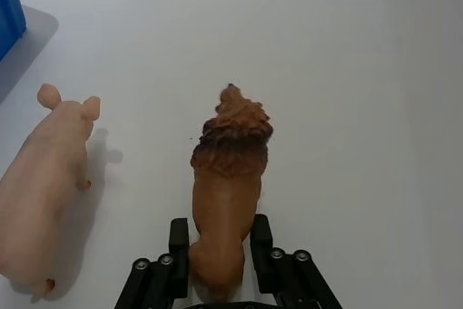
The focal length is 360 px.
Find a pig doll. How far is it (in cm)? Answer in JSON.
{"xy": [14, 241], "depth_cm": 12.9}
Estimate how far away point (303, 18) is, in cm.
30.7
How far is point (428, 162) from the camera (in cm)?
24.0
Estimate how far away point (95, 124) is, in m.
0.218
